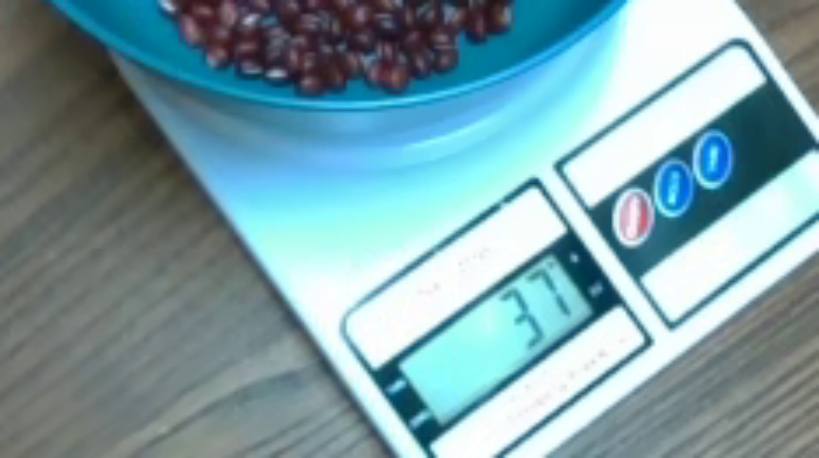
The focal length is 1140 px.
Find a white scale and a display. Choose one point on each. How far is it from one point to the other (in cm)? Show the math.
White scale: at (509, 235), depth: about 30.6 cm
Display: at (495, 340), depth: about 30.4 cm
Offset in the image plane: about 2.8 cm
Depth offset = 30.6 - 30.4 = 0.2 cm
Distance = sqrt(offset in the image plane^2 + depth offset^2) = sqrt(2.8^2 + 0.2^2) = 2.8 cm
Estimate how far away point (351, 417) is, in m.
0.315
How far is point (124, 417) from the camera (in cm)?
31.0
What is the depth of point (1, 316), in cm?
31.2
